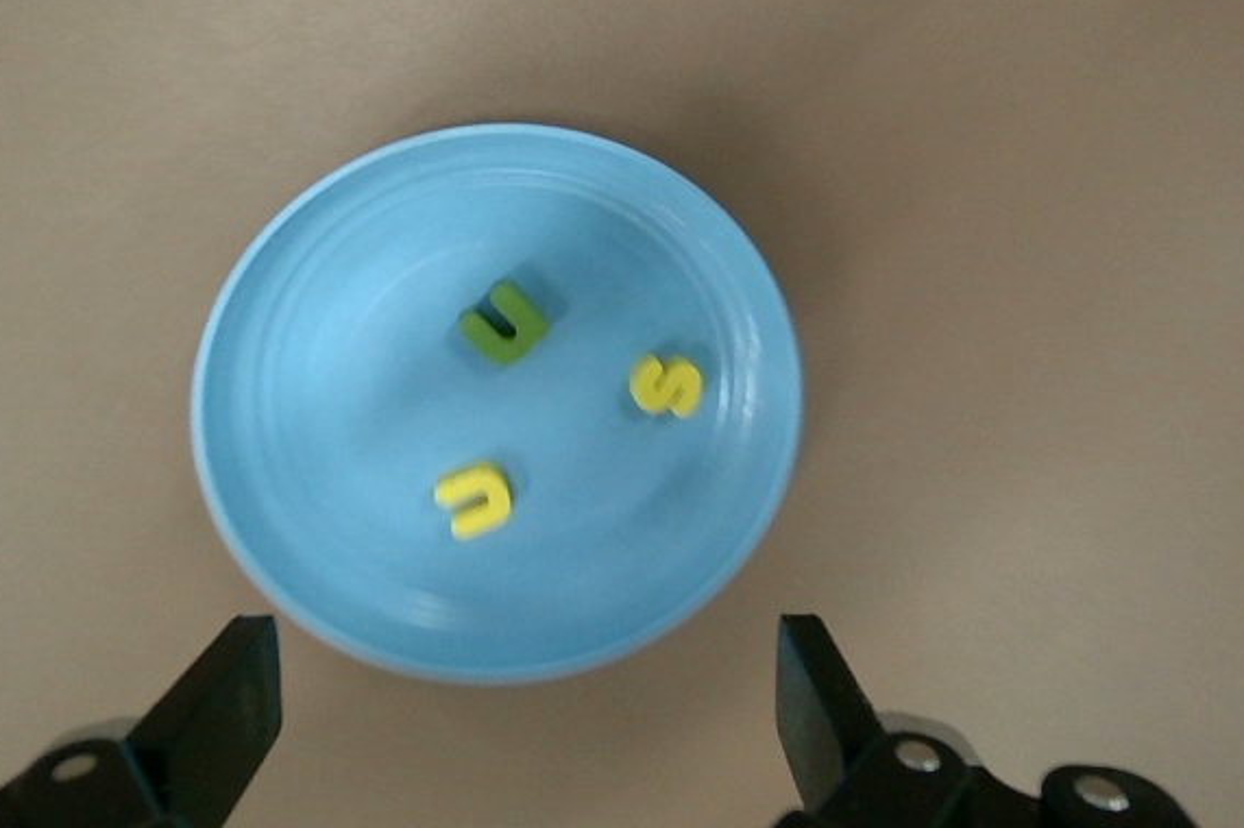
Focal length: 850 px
[request] Find the true width of the round medium-blue shallow plate.
[reply] 0.196 meters.
[request] How far from the camera would you say the round medium-blue shallow plate is?
[reply] 0.289 meters.
